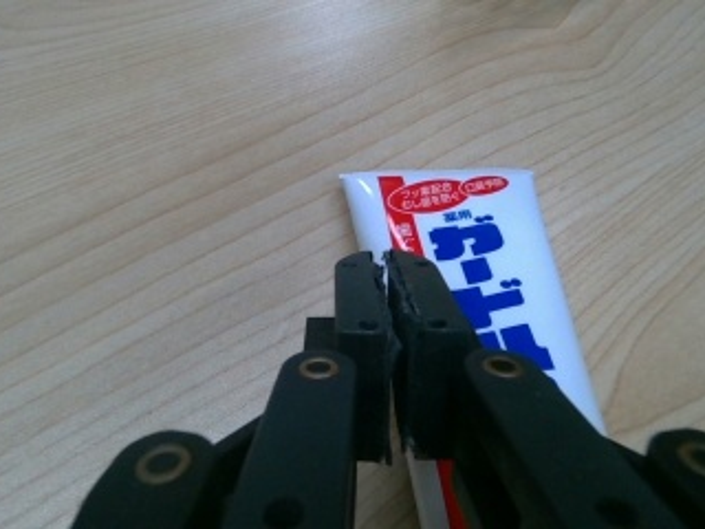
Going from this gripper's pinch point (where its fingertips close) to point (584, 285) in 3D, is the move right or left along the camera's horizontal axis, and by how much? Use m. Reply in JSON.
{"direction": "right", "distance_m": 0.065}

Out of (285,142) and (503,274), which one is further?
(285,142)

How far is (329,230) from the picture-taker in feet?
0.486

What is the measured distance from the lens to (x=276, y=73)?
176mm

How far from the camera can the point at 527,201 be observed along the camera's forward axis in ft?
0.464

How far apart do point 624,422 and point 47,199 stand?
18.0cm

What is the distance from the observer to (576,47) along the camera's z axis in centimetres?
19.2

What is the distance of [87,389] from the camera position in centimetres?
12.2

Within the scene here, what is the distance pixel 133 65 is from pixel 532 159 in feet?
0.484

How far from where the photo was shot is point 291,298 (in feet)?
0.451

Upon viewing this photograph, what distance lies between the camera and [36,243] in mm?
139

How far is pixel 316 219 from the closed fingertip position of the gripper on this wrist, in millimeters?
45

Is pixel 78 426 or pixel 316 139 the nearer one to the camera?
pixel 78 426

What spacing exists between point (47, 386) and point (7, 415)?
0.011 m

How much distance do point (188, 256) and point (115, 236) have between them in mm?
24

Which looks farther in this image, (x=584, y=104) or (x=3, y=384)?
(x=584, y=104)

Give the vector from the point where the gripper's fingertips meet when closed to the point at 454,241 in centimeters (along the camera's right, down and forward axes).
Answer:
(2.3, -1.4, 1.5)

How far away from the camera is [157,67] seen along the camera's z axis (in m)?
0.173

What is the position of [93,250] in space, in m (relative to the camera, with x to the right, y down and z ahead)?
(-0.078, -0.004, 0.140)

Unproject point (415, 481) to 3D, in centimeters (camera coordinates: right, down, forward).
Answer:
(1.2, 4.2, 9.4)

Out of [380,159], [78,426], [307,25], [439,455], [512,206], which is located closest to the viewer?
[439,455]

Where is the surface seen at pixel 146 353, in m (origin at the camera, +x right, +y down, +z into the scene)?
(-0.056, 0.024, 0.128)

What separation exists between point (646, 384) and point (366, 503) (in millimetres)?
83

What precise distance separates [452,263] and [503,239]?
1.8 centimetres

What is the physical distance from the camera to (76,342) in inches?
5.02

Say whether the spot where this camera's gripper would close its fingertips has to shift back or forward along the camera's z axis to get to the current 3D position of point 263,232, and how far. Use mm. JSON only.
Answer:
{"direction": "forward", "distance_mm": 32}

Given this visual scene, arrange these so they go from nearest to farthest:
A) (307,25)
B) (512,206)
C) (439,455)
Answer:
1. (439,455)
2. (512,206)
3. (307,25)
